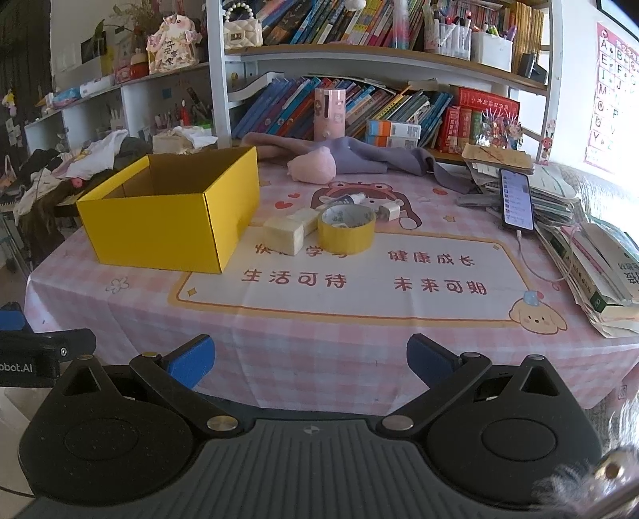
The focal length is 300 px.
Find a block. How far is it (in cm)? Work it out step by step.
Location: (282, 233)
Opposite edges: (263, 228), (303, 240)
Size in the image = sqrt((303 - 263)^2 + (240 - 228)^2) = 42 px
Real size ≈ 6.0 cm
Distance = focal length * real size / size in the image = 300 * 6.0 / 42 = 42.9 cm
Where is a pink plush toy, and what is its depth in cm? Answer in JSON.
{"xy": [316, 166], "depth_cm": 60.3}
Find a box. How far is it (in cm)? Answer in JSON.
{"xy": [169, 211], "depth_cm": 33.7}
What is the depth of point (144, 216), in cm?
34.5
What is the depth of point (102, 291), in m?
0.359
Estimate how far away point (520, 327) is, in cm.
30.1
